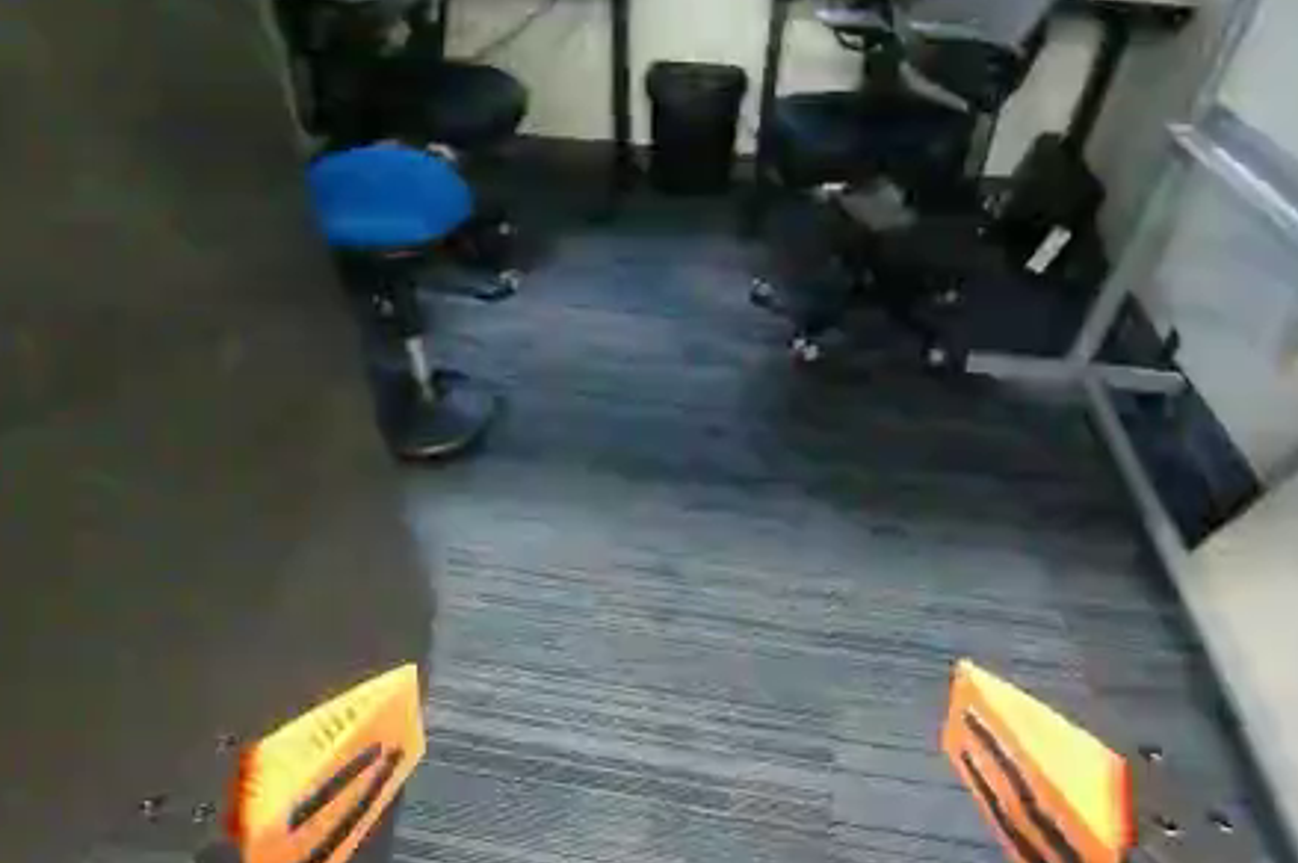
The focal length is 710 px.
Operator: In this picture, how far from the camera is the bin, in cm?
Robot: 256 cm.
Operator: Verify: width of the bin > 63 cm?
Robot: No.
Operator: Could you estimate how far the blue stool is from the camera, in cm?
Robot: 126 cm.
